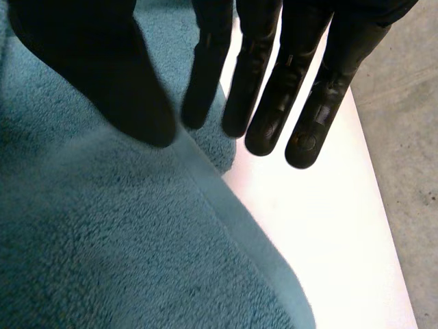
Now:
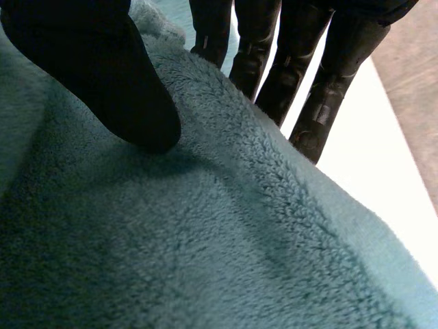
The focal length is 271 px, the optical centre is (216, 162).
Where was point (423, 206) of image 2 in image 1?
[376, 214]
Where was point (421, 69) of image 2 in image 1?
[388, 88]
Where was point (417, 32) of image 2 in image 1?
[387, 53]
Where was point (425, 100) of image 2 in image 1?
[388, 116]
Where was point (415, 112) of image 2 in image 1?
[379, 126]
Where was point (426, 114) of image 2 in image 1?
[388, 129]
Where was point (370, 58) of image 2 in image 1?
hidden
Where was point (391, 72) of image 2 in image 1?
[363, 87]
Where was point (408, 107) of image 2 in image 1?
[374, 122]
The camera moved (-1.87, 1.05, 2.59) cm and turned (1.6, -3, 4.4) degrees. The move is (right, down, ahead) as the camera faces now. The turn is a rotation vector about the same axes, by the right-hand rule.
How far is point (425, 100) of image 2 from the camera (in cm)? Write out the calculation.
Same point in image 1: (388, 116)
Lens distortion: small
Without the rotation = (388, 116) rotated by (-1.6, 3, -4.4) degrees = (404, 108)
Disparity in x = 404 - 425 = -21 px
Pixels from centre = 404 - 216 = 188 px
Depth = (focal length * move right - pixels from centre * move ahead) / disparity = (271 * (-1.87) - 188 * 2.59) / (-21) = (-506.77 - 486.92) / (-21) = -993.69 / (-21) = 47.3 cm
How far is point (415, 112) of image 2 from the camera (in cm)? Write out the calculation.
Same point in image 1: (379, 126)
Lens distortion: small
Without the rotation = (379, 126) rotated by (-1.6, 3, -4.4) degrees = (395, 119)
Disparity in x = 395 - 415 = -20 px
Pixels from centre = 395 - 216 = 179 px
Depth = (focal length * move right - pixels from centre * move ahead) / disparity = (271 * (-1.87) - 179 * 2.59) / (-20) = (-506.77 - 463.61) / (-20) = -970.38 / (-20) = 48.5 cm
